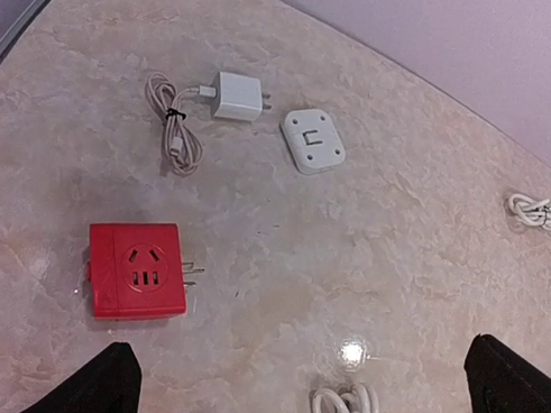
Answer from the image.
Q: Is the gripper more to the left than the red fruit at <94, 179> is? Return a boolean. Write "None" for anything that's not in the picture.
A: None
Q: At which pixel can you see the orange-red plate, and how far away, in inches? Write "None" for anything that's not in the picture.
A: None
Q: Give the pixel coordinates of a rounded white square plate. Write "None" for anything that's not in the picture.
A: <314, 139>
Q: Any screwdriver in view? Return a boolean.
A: False
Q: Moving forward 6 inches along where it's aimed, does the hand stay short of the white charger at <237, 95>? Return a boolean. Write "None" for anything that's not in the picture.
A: True
